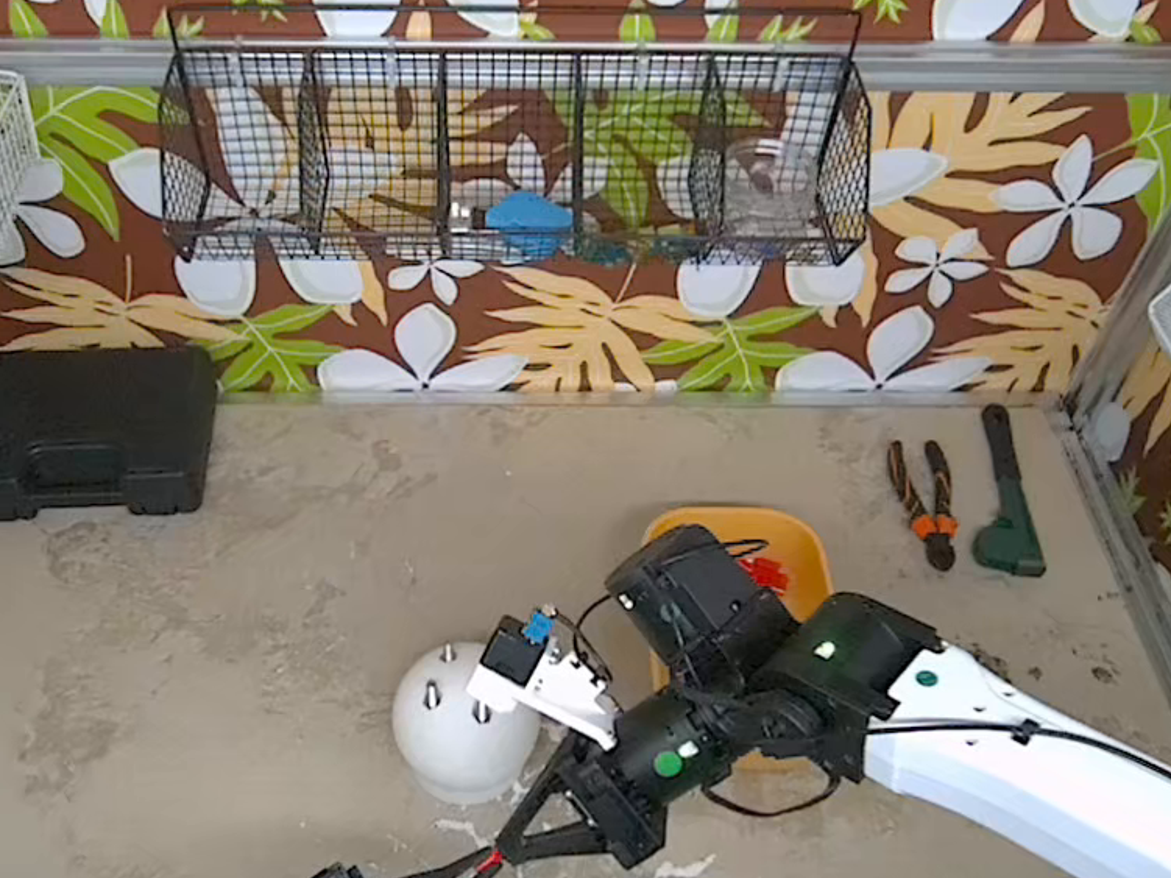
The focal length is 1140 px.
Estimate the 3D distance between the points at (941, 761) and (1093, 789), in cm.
6.2
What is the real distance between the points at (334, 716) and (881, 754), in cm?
56.3
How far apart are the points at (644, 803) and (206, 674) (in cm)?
50.6
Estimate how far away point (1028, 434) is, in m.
1.216
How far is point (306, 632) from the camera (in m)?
1.045
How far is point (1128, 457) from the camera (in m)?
1.212
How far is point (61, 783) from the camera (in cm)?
95.7
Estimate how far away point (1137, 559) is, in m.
1.159
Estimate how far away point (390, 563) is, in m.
1.101
